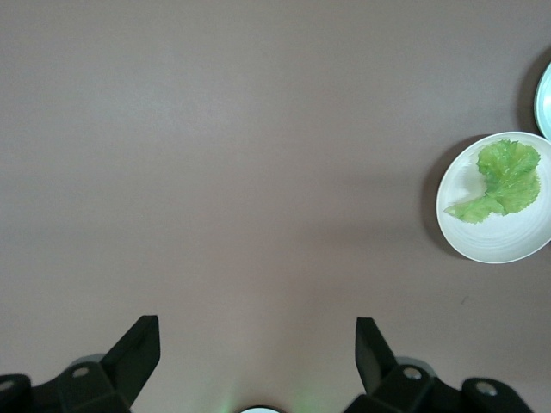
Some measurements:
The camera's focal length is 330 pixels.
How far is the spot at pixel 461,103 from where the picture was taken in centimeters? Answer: 55 cm
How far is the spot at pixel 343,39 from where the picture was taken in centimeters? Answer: 54 cm
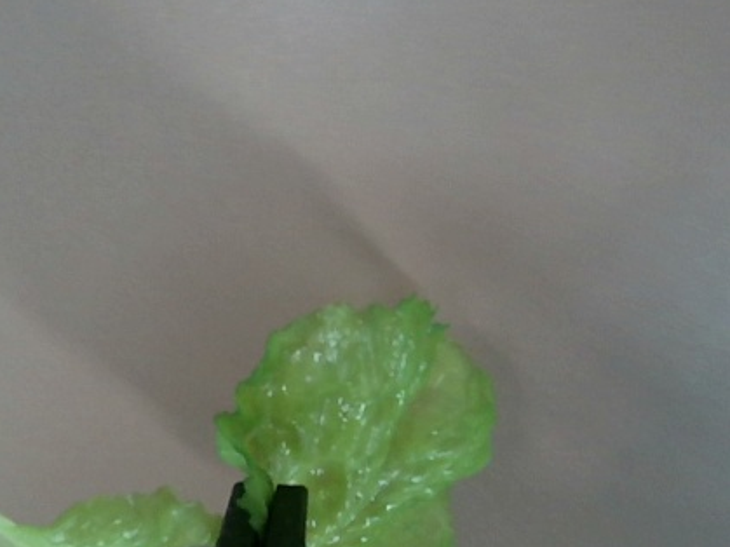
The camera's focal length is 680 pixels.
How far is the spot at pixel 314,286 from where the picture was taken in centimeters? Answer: 26 cm
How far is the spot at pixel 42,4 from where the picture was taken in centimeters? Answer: 25 cm
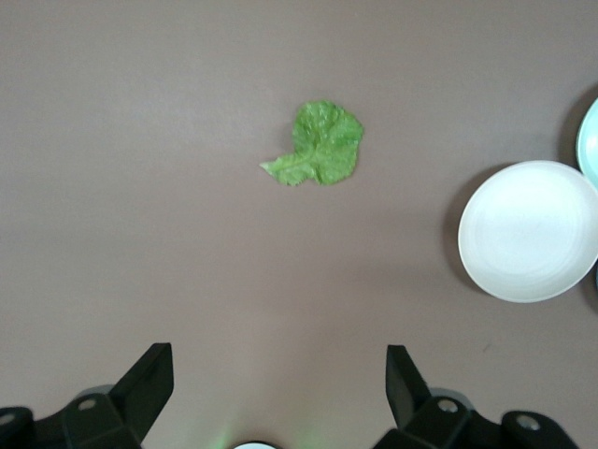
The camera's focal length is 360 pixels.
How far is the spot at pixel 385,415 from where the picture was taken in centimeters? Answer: 67 cm
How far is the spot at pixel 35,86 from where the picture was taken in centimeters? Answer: 60 cm
